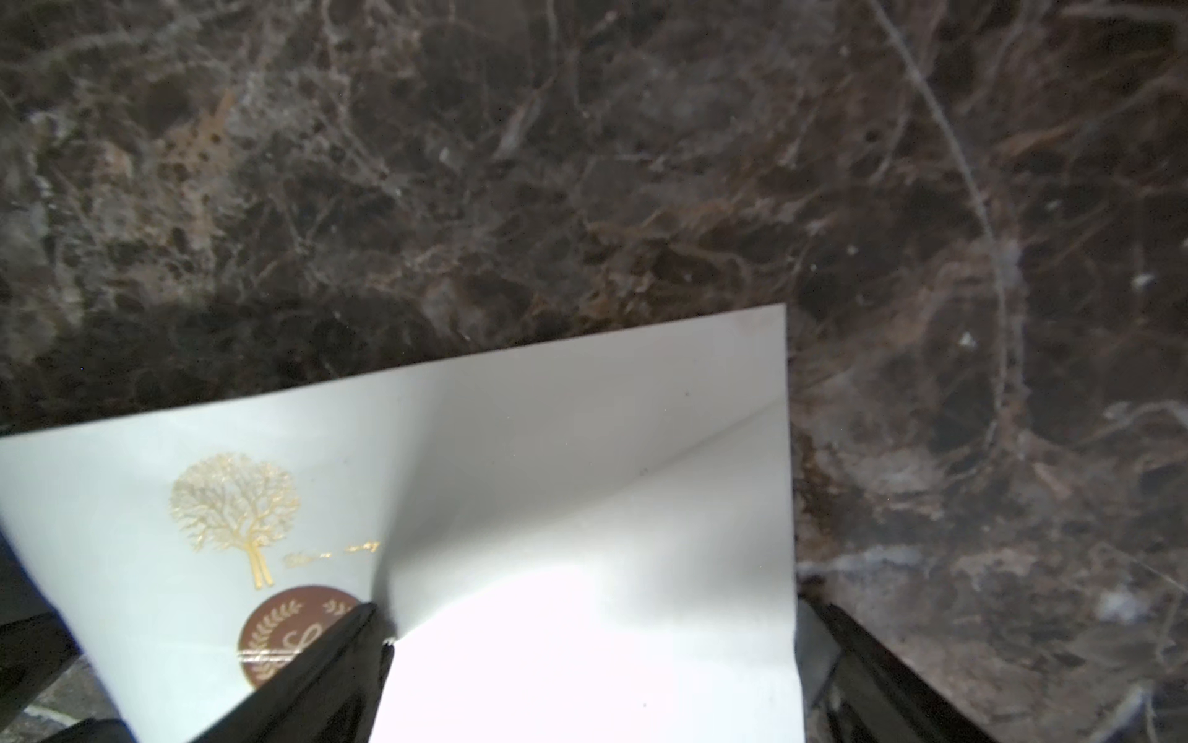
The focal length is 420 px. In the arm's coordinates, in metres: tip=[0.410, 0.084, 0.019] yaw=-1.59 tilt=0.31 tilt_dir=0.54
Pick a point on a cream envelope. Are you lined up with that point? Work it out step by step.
Cream envelope: at (546, 496)
Where the gripper would land: (593, 604)
Gap right in the image ≈ -0.010 m
Gap up in the image ≈ 0.026 m
Image right, in the arm's axes = (cos(yaw), sin(yaw)) = (cos(-1.59), sin(-1.59)) = (-0.019, -1.000)
Image up, in the arm's axes = (-sin(yaw), cos(yaw)) = (1.000, -0.019)
Move = gap right * image right + gap up * image up = -0.010 * (-0.019, -1.000) + 0.026 * (1.000, -0.019) = (0.026, 0.010) m
Target = tip + move = (0.410, 0.084) + (0.026, 0.010) = (0.436, 0.094) m
Distance to move = sqrt(0.026^2 + 0.010^2) = 0.028 m
Lined up (within 0.02 m)? 0.028 >= 0.02, so no
